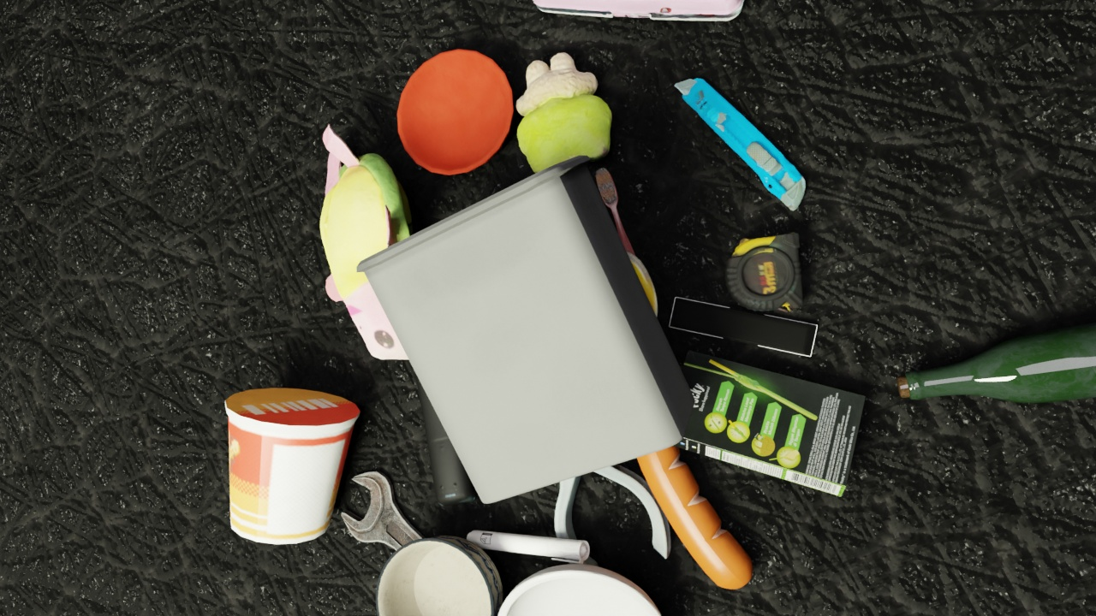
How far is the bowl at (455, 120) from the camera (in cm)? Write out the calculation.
Opposite edges: (455, 49), (455, 175)
Actual size ≈ 12.3 cm
Size in pixels = 175 − 49 = 126 px
Focal length ≈ 790 px
Distance from the camera = focal length × actual size ÷ size in pixels = 790 × 12.3 ÷ 126 = 77.1 cm
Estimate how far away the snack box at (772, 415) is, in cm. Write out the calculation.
Opposite edges: (682, 364), (863, 411)
Actual size ≈ 15.5 cm
Size in pixels = √((863 − 682)² + (411 − 364)²) = 187 px
Distance from the camera = focal length × actual size ÷ size in pixels = 790 × 15.5 ÷ 187 = 65.5 cm
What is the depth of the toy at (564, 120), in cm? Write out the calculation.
Opposite edges: (559, 52), (559, 163)
Actual size ≈ 10.3 cm
Size in pixels = 163 − 52 = 111 px
Distance from the camera = focal length × actual size ÷ size in pixels = 790 × 10.3 ÷ 111 = 73.3 cm
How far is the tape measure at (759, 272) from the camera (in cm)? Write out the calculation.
Opposite edges: (764, 236), (764, 311)
Actual size ≈ 6.4 cm
Size in pixels = 311 − 236 = 75 px
Distance from the camera = focal length × actual size ÷ size in pixels = 790 × 6.4 ÷ 75 = 67.4 cm
